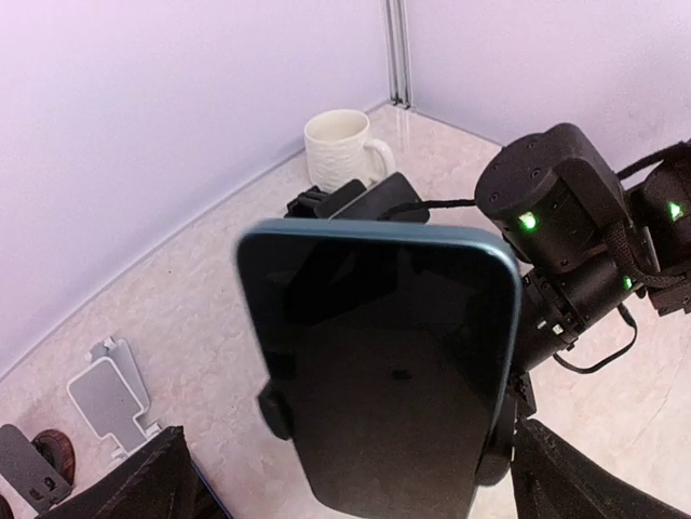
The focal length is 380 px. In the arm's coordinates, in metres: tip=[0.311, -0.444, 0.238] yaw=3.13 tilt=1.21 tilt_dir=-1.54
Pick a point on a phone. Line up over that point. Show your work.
Phone: pixel (389, 358)
Spot straight below the gripper: (363, 474)
Offset right in the image ≈ 0.012 m
Offset up in the image ≈ 0.018 m
Image right, in the arm's axes = (cos(yaw), sin(yaw)) = (cos(3.13), sin(3.13)) = (-1.000, 0.012)
Image up, in the arm's axes = (-sin(yaw), cos(yaw)) = (-0.012, -1.000)
Move = offset right × image right + offset up × image up = 0.012 × (-1.000, 0.012) + 0.018 × (-0.012, -1.000) = (-0.012, -0.018) m
Target = tip + move = (0.311, -0.444) + (-0.012, -0.018) = (0.299, -0.462) m
Distance to move = √((-0.012)² + (-0.018)²) = 0.022 m
Lined up before the move (within 0.02 m)? 0.022 ≥ 0.02, so no
